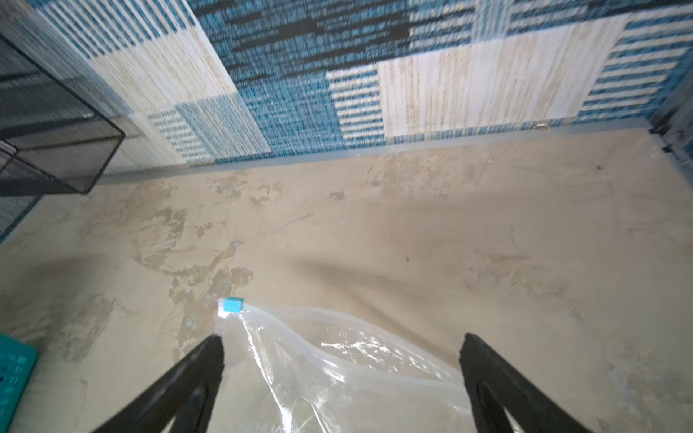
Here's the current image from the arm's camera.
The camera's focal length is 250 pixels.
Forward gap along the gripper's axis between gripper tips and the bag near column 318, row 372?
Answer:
~8.6 centimeters
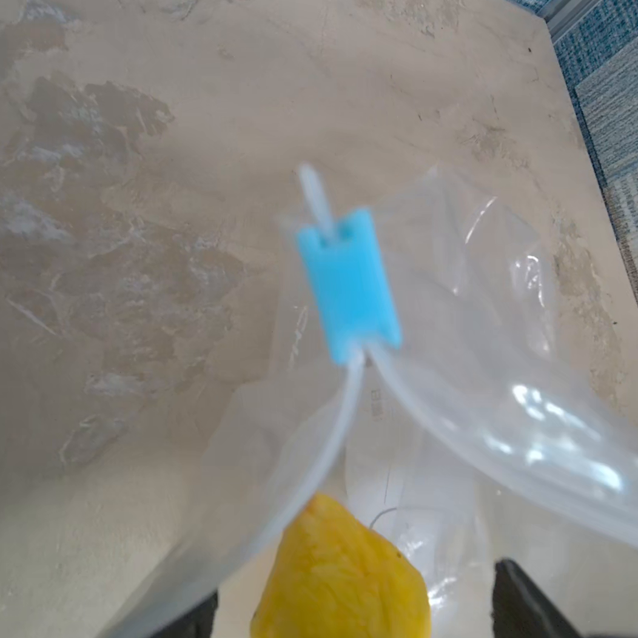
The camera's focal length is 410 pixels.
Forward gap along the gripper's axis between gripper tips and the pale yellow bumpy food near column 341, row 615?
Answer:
~1.0 centimeters
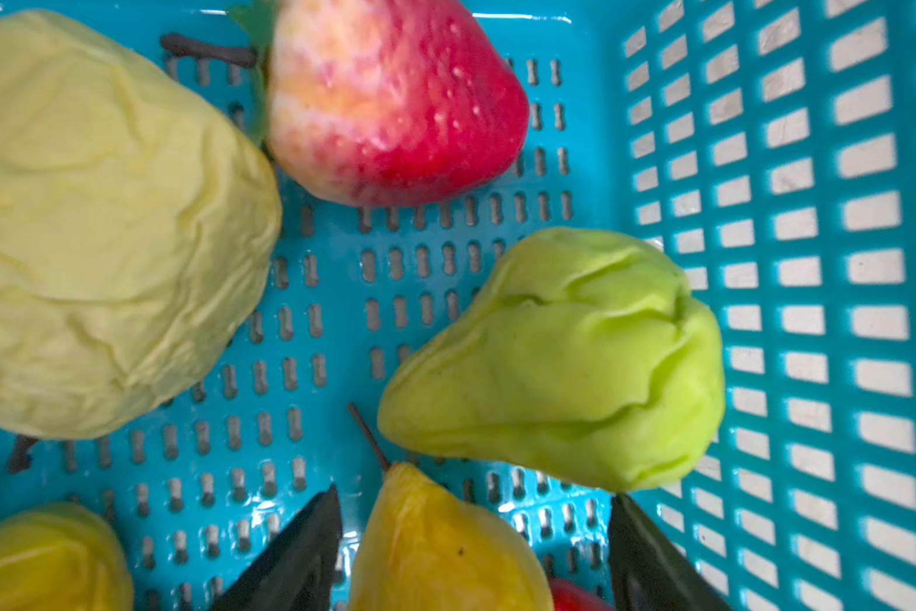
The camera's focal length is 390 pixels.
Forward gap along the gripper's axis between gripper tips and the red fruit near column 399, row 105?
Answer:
~3.2 centimeters
